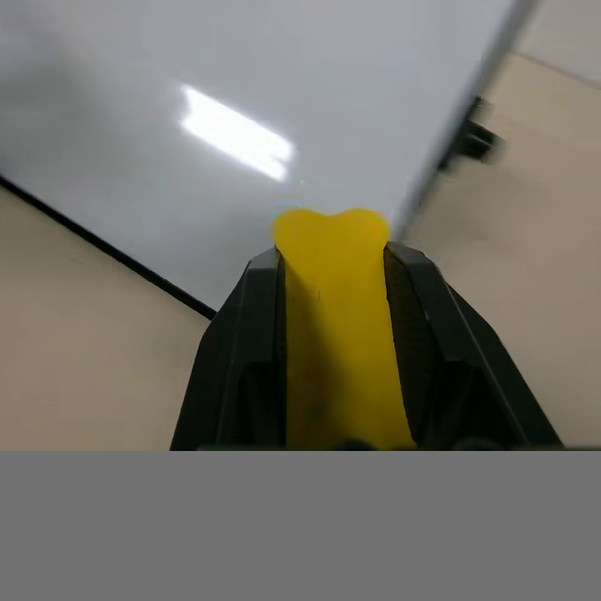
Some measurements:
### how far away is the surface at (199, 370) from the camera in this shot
By my estimate, the surface at (199, 370) is 2.5 in from the camera.

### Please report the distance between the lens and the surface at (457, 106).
The distance from the camera to the surface at (457, 106) is 6.3 in.

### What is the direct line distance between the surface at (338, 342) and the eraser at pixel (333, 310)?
In the real scene, the surface at (338, 342) and the eraser at pixel (333, 310) are separated by 0.3 in, point to point.

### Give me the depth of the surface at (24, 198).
The estimated depth of the surface at (24, 198) from the camera is 7.3 in.

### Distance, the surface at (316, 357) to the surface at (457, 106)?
Taking depth into account, the surface at (316, 357) and the surface at (457, 106) are 5.1 in apart.

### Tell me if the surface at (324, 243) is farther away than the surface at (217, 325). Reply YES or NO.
YES

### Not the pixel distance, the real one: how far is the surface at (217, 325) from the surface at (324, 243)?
The direct distance between the surface at (217, 325) and the surface at (324, 243) works out to 1.5 in.

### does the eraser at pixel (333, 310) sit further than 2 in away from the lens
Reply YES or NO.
YES

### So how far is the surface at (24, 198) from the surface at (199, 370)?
The Euclidean distance from the surface at (24, 198) to the surface at (199, 370) measures 7.0 in.

